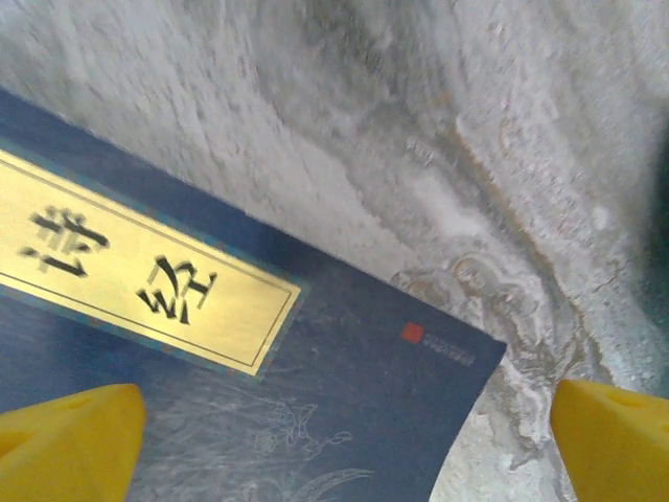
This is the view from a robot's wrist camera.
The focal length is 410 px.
To center on the gold title label at [135, 277], the arm must translate left.
On the wrist cam picture, the gold title label at [135, 277] is away from where the fingers aim, vertically, by 18 millimetres up.
The gold title label at [135, 277] lies ahead of the gripper tips, along the gripper axis, by 27 millimetres.
